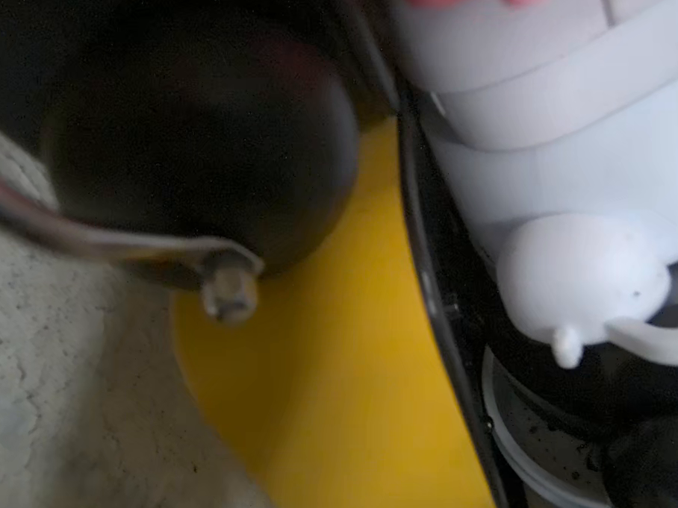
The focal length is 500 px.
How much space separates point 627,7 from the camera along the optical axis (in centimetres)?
6.2

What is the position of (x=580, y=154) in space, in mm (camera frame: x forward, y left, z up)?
(81, -40, 15)

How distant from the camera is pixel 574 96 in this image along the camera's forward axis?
7.0 cm

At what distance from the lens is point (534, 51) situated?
6.7 cm

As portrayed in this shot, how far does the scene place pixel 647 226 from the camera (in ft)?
0.281

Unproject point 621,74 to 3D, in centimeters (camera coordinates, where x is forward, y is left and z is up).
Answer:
(6.8, -4.0, 2.3)

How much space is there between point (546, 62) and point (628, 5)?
11 millimetres

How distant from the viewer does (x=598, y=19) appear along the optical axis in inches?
2.51

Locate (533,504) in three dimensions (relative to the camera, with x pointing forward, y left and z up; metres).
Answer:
(0.125, -0.050, -0.060)

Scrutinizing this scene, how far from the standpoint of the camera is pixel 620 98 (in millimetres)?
70

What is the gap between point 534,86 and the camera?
7.0 cm

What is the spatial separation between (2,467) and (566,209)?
0.109 m

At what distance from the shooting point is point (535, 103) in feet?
0.235

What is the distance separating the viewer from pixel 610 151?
8.0 cm
